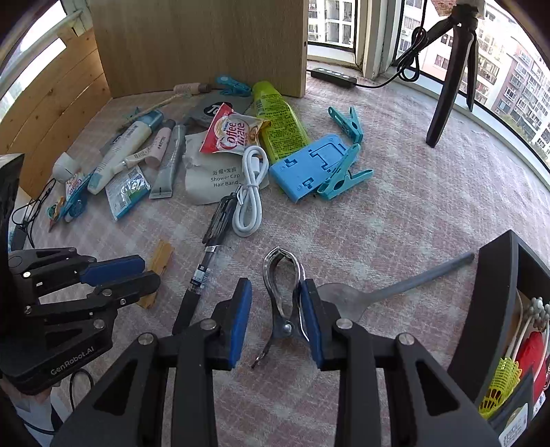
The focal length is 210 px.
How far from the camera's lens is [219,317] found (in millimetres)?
88

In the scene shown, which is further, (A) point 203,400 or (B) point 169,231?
(B) point 169,231

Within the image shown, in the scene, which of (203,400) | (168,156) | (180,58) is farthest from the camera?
(180,58)

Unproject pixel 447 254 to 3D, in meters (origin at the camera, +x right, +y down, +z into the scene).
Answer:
(0.147, 0.022, 0.136)

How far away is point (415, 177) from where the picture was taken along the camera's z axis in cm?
16.8

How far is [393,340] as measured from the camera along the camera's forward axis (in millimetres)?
68

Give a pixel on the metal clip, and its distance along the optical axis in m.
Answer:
(282, 289), 0.145 m

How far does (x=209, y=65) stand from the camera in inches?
9.10

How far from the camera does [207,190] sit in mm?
177

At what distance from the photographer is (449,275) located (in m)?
0.129

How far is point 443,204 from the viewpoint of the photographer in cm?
15.3

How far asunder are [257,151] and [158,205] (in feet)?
0.367

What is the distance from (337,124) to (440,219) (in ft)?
0.474

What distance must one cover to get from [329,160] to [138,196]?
19.5cm

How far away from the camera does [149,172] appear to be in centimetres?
20.9

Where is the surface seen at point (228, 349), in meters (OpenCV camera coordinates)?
(-0.017, 0.045, 0.068)

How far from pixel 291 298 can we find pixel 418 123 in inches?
10.00

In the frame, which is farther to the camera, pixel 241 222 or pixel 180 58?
pixel 180 58
